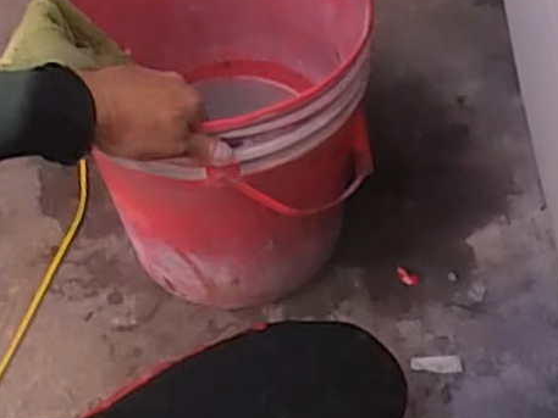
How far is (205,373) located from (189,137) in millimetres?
181

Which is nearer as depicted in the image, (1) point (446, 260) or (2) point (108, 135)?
(2) point (108, 135)

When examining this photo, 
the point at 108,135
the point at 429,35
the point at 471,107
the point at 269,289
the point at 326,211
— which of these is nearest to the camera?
the point at 108,135

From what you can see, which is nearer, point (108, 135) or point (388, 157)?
point (108, 135)

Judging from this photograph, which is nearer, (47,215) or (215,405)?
(215,405)

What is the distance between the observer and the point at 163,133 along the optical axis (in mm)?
591

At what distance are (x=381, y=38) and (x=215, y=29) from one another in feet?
1.38

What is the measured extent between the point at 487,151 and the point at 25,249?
2.101ft

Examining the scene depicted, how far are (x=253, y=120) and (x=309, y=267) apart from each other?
11.37 inches

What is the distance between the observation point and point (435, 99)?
116.9 centimetres

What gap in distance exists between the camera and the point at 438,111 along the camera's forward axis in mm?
1151

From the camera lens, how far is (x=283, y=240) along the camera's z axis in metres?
0.83

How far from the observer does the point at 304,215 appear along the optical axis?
0.77m

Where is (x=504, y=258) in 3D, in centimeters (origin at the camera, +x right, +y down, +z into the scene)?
(29.1, 6.5, 99.1)

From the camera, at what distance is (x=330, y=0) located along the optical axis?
837 mm

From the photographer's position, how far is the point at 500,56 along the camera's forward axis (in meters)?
1.19

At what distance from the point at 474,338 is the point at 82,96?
0.57 m

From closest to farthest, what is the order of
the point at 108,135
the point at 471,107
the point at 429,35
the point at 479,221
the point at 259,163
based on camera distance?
the point at 108,135
the point at 259,163
the point at 479,221
the point at 471,107
the point at 429,35

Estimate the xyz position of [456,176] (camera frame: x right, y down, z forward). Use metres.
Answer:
(0.247, -0.046, 1.074)

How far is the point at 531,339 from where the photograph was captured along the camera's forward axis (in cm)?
91.9

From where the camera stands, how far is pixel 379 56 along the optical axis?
123.6cm

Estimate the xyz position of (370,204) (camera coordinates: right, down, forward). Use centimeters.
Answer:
(12.2, -0.7, 103.4)

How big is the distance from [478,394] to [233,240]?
331 mm
